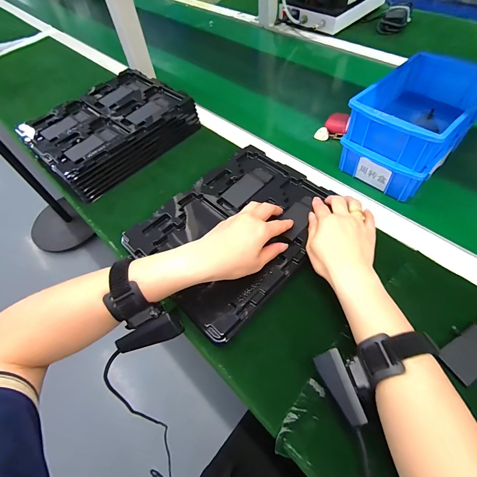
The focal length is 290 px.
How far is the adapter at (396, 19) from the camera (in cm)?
80.7
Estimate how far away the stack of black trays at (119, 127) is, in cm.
56.8
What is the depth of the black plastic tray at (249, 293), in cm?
42.3
